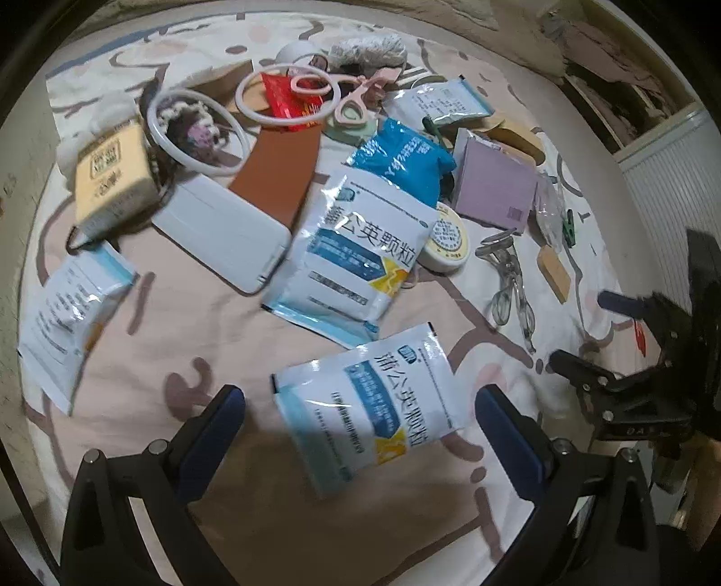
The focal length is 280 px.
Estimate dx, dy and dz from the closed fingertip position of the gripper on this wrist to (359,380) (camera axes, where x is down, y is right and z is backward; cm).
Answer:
(0.2, 0.1, -1.1)

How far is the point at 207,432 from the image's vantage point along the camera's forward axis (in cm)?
7.4

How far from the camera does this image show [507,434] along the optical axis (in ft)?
0.253

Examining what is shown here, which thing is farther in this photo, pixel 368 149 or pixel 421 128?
pixel 421 128

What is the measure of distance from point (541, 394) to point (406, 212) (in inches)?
7.25

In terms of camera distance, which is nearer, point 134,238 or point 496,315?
point 134,238

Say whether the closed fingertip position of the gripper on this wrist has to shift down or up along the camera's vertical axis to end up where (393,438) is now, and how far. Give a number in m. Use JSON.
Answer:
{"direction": "down", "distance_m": 0.036}

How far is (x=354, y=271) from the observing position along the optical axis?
0.462ft

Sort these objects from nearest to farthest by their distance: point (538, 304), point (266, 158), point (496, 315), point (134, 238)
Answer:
point (134, 238), point (266, 158), point (496, 315), point (538, 304)

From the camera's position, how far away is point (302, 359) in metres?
0.137

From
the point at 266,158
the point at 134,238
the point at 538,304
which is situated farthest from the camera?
the point at 538,304

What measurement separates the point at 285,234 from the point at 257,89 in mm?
142

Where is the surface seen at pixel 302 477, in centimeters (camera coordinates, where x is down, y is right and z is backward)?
(8.6, -2.8, -12.0)

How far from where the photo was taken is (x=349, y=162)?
0.157 m

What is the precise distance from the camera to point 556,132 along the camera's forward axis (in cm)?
41.3

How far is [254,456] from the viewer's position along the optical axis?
0.116 meters

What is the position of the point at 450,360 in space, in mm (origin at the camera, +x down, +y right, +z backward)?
(32, 58, -164)

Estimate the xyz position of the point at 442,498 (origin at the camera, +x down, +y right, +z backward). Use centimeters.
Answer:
(11.8, 5.3, -13.7)

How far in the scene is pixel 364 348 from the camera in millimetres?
149

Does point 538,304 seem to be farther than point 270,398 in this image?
Yes

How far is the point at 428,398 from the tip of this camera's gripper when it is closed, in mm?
49

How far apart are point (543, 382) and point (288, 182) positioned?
0.807ft

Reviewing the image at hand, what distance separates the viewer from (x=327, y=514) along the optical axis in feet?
0.386

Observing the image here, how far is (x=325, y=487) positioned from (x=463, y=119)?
299 millimetres

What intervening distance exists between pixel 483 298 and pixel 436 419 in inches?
3.71

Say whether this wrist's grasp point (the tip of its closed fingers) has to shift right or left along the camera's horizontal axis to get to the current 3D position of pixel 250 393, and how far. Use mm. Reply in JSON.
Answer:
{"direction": "left", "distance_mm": 52}

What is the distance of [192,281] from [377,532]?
0.173 meters
